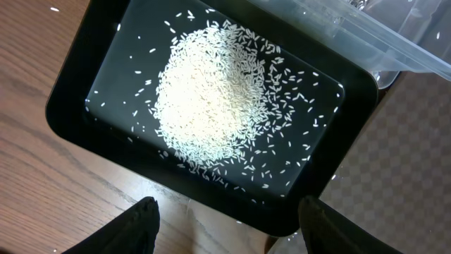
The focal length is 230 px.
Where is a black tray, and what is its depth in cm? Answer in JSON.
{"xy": [96, 129], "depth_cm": 24.7}
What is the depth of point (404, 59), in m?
0.165
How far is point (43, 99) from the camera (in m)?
0.245
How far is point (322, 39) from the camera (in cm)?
21.8
